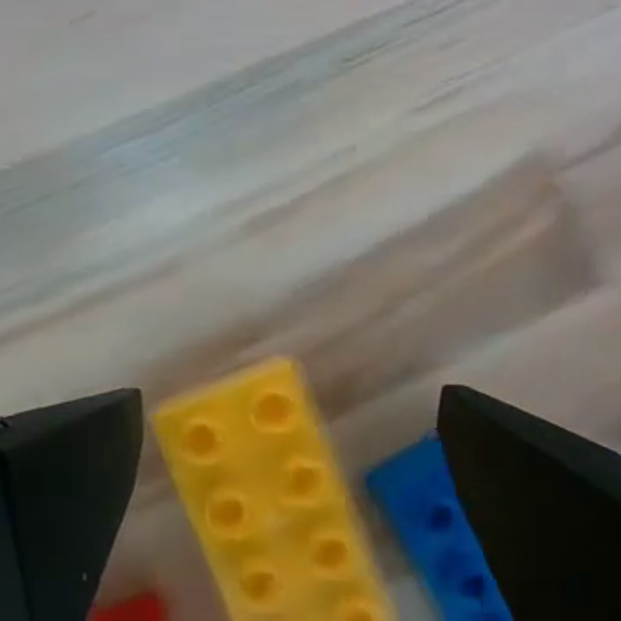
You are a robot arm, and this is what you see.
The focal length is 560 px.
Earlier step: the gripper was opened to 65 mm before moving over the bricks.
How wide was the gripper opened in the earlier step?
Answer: 65 mm
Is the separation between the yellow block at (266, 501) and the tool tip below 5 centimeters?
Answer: Yes
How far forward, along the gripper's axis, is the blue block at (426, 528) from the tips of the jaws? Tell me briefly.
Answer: About 1.4 centimeters, forward only.
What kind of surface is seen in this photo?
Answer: A pale, wood-grain surface
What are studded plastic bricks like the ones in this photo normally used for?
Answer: They are toys that are pressed together to build things.
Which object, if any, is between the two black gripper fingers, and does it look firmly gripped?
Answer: A yellow studded brick is between the fingers, but it doesn't look firmly gripped.
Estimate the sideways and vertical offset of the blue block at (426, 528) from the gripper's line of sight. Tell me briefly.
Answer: Just 3.6 centimeters right and 4.1 centimeters down.
